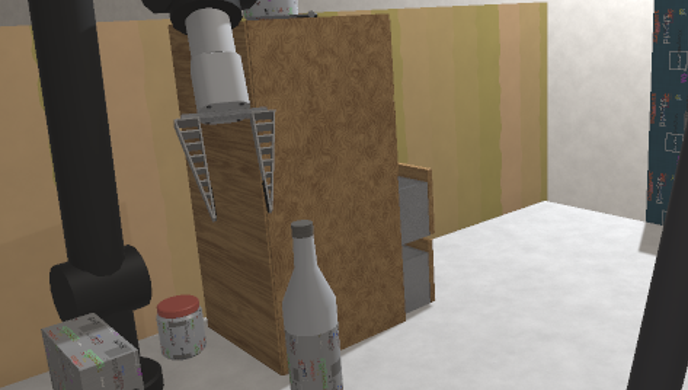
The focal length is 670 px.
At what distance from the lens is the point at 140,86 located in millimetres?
1238

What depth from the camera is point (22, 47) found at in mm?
1120

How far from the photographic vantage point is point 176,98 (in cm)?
128.0

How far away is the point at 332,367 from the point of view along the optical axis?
3.149ft

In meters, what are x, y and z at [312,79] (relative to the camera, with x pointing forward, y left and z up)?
(1.074, 0.049, 0.184)

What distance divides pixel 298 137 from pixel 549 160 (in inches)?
79.50

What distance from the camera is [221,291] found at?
125.9cm

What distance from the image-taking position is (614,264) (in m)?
1.473

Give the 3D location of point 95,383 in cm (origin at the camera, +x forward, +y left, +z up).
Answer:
(80.0, 28.1, -21.4)

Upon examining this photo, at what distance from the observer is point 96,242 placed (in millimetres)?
1018

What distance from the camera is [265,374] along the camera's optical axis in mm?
1147
